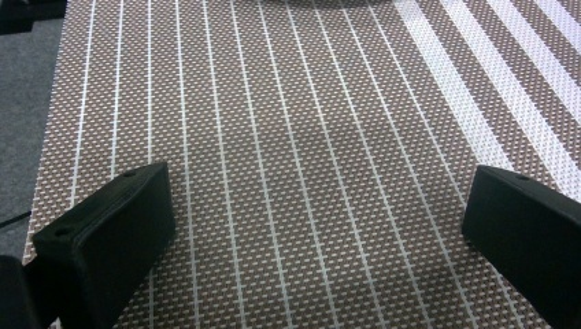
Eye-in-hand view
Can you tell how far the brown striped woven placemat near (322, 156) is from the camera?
10.7 centimeters.
